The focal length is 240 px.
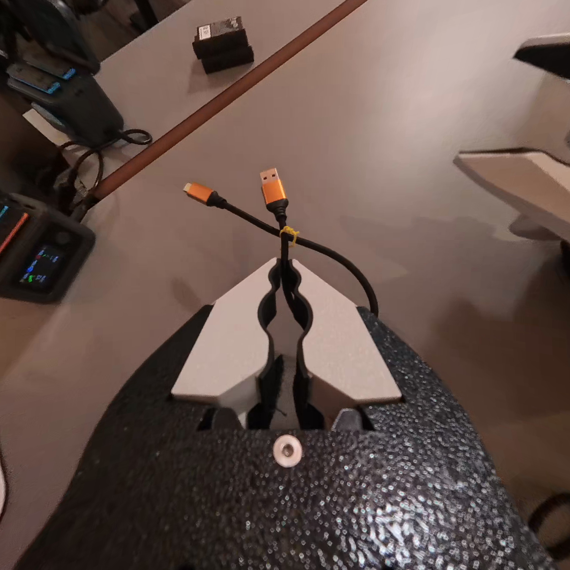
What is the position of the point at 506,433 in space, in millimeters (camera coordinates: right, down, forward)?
(142, 96, 154)

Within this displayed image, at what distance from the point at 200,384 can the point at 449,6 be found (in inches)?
16.85

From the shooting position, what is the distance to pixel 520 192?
0.100 m

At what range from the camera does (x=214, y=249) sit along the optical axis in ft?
0.694

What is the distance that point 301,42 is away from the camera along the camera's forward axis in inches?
10.58

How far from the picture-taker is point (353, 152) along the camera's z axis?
223mm

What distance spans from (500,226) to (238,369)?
232 mm

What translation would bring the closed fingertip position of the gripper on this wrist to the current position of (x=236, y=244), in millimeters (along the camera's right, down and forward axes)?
(-43, -20, 58)

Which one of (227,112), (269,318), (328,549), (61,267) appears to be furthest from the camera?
(227,112)

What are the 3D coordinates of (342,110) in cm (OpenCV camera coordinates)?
(5.7, -17.2, 23.7)

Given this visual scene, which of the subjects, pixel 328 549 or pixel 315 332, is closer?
pixel 328 549

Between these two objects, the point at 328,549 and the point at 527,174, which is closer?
the point at 328,549

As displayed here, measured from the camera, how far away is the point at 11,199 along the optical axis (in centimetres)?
18.3

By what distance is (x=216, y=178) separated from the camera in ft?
0.759

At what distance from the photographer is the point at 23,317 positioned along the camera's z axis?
0.212m

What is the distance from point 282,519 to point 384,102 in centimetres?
30.7

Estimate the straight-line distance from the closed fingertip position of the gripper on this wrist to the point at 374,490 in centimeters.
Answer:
12.1

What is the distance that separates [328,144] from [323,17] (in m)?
0.180

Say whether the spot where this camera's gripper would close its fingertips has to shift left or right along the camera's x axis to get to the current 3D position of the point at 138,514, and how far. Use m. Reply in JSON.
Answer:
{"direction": "left", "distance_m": 0.026}

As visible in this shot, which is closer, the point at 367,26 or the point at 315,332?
the point at 315,332

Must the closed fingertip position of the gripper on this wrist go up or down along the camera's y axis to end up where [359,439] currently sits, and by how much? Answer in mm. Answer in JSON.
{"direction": "down", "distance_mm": 49}

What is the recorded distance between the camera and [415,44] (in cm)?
24.9

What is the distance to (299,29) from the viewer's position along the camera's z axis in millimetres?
273

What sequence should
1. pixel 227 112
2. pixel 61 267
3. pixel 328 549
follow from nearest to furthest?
1. pixel 328 549
2. pixel 61 267
3. pixel 227 112

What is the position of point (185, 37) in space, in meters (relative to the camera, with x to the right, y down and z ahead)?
(-0.120, -0.300, 0.290)

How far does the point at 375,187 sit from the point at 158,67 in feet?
0.956

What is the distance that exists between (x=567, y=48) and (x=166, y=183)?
26.9cm
